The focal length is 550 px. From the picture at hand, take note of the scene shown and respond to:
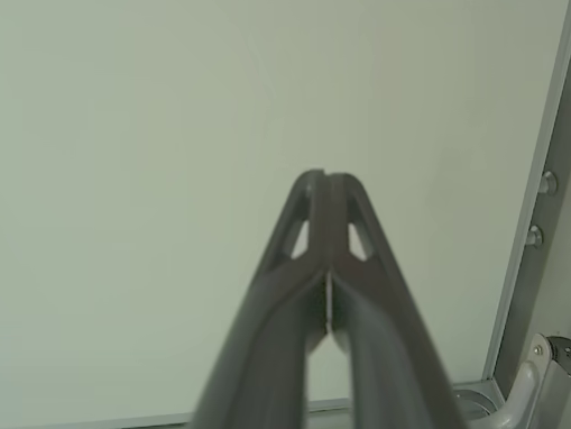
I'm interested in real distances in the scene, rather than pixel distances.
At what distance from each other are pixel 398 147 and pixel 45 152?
17.36 inches

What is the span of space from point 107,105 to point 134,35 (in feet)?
0.299

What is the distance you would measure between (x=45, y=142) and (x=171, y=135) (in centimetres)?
15.0

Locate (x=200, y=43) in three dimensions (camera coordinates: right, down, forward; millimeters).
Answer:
(-97, -197, 624)

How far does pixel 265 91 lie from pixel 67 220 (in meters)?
0.312

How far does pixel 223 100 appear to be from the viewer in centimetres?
65.9

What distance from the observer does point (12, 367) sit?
84.9 centimetres

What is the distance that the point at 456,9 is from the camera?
2.023 feet

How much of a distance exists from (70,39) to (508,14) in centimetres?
50.6

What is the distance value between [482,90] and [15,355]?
0.764 meters

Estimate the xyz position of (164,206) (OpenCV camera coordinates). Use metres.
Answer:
(-0.158, -0.012, 0.729)

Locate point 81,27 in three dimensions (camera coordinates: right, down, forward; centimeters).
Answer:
(-22.5, -20.7, 60.5)

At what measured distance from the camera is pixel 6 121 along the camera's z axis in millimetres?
655

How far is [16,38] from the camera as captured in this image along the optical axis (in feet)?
1.985

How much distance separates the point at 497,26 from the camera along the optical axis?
2.062 ft

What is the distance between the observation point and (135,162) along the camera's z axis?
695 mm

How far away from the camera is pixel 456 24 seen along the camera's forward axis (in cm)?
62.6

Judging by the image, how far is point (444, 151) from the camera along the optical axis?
71.0 cm
